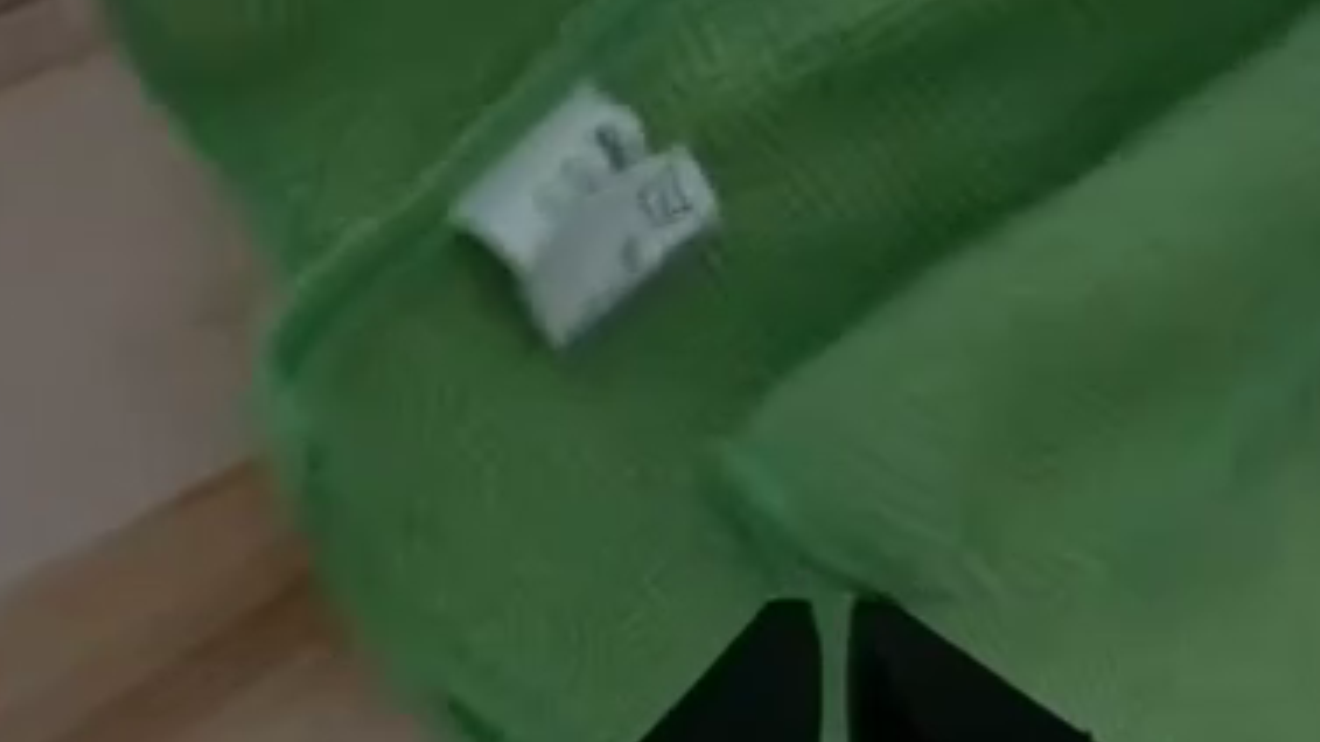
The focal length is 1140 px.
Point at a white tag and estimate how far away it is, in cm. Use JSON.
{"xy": [582, 145], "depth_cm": 12.4}
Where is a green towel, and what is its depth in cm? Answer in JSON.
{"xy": [1192, 117], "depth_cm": 14.1}
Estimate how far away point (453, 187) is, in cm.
12.2
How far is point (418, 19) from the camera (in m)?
0.122
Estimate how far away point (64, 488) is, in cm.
11.7
